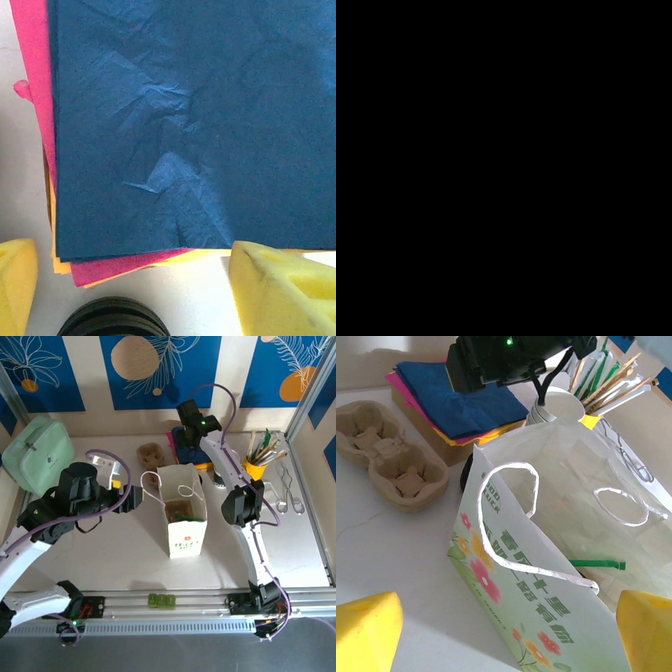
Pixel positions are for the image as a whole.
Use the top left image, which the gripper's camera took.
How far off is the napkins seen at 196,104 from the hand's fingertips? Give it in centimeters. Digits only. 13.7
